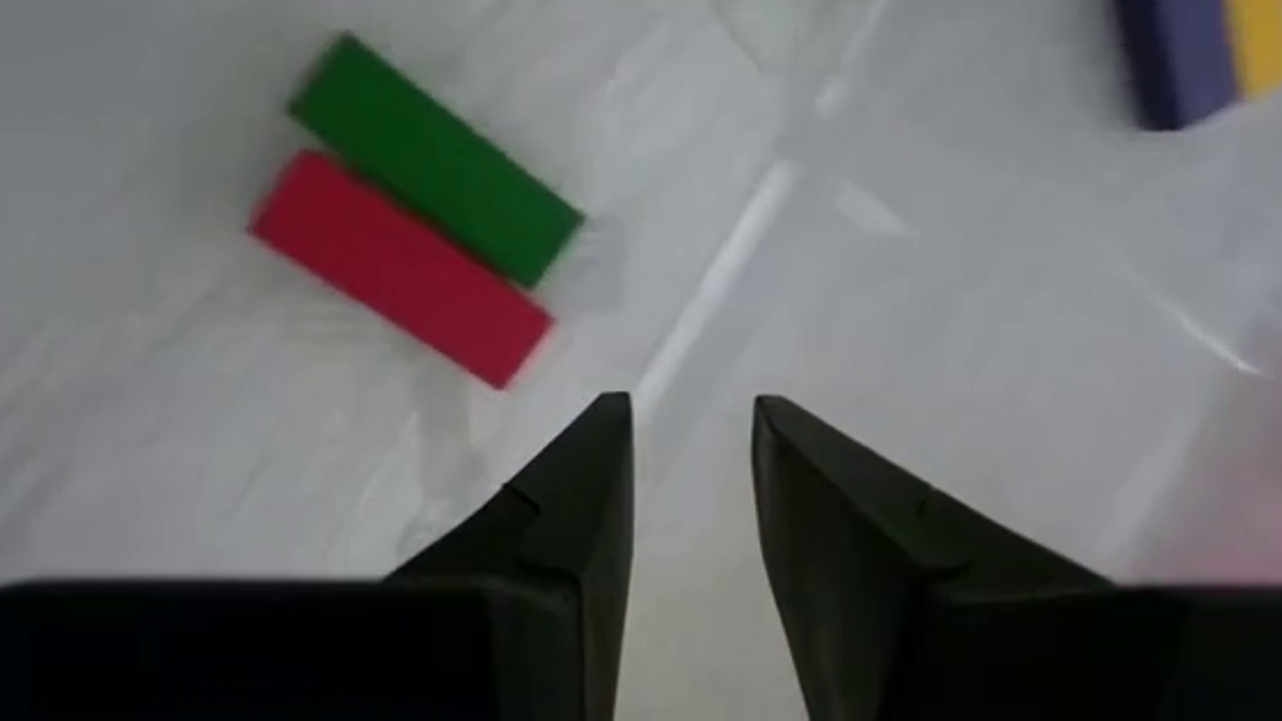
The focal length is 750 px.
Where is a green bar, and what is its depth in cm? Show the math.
Position in the image: (399, 138)
Endpoints: (315, 73), (553, 259)
Apparent span = √((553 − 315)² + (259 − 73)²) = 302 px
True span ≈ 7.4 cm
Distance from the camera = focal length × true span ÷ apparent span = 750 × 7.4 ÷ 302 = 18.4 cm
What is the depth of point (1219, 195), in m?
0.26
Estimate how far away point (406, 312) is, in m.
0.19
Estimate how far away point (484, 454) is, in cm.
21.4
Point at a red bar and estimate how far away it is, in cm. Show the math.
Position in the image: (333, 225)
Endpoints: (278, 187), (528, 353)
Apparent span = √((528 − 278)² + (353 − 187)²) = 300 px
True span ≈ 7.5 cm
Distance from the camera = focal length × true span ÷ apparent span = 750 × 7.5 ÷ 300 = 18.8 cm
